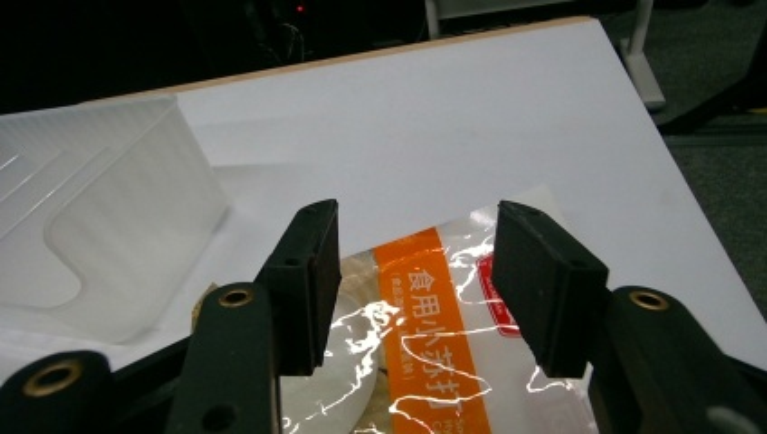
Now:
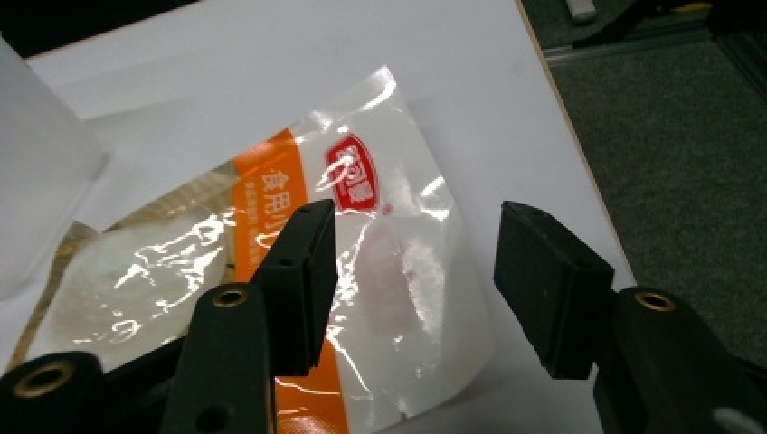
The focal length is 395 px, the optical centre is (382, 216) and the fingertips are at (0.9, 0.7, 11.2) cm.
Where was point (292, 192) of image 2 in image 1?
[439, 296]
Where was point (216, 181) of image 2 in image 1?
[358, 269]
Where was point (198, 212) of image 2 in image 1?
[344, 302]
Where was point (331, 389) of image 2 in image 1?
out of view
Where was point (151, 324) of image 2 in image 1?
[308, 426]
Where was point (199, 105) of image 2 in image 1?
[322, 174]
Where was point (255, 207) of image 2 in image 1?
[403, 306]
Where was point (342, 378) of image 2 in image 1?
out of view
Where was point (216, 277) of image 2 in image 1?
[370, 382]
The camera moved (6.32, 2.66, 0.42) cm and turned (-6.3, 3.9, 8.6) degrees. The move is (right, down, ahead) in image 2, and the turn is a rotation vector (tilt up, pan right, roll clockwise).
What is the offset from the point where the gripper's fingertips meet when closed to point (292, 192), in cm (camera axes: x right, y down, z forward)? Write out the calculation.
Same point in image 1: (439, 296)
Lens distortion: small
With the camera's turn undone = (439, 296) rotated by (6.3, -3.9, -8.6) degrees = (419, 244)
Disparity in x = 419 - 292 = 127 px
Pixels from centre = 419 - 382 = 37 px
Depth = (focal length * move right - pixels from centre * move ahead) / disparity = (395 * 6.32 - 37 * 0.42) / 127 = (2496.4 - 15.54) / 127 = 2480.86 / 127 = 19.5 cm
Right of the camera = (x - centre x) * depth / focal length = (292 - 382) * 19.5 / 395 = -4.4 cm
Down from the camera = (y - centre y) * depth / focal length = (192 - 216) * 19.5 / 395 = -1.2 cm
Offset = (right, down, depth) - fingertips = (-4.4, -1.2, 19.5) - (0.9, 0.7, 11.2) = (-5.3, -1.9, 8.3) cm
Is that point where the fingertips would close? no
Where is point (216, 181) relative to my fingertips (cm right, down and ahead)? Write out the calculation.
Same point in image 1: (358, 269)
Lens distortion: small
With the camera's turn undone = (358, 269) rotated by (6.3, -3.9, -8.6) degrees = (336, 231)
Disparity in x = 336 - 216 = 120 px
Pixels from centre = 336 - 382 = -46 px
Depth = (focal length * move right - pixels from centre * move ahead) / disparity = (395 * 6.32 - (-46) * 0.42) / 120 = (2496.4 - (-19.32)) / 120 = 2515.72 / 120 = 21.0 cm
Right of the camera = (x - centre x) * depth / focal length = (216 - 382) * 21.0 / 395 = -8.8 cm
Down from the camera = (y - centre y) * depth / focal length = (181 - 216) * 21.0 / 395 = -1.9 cm
Offset = (right, down, depth) - fingertips = (-8.8, -1.9, 21.0) - (0.9, 0.7, 11.2) = (-9.7, -2.6, 9.8) cm
Is that point where the fingertips would close? no
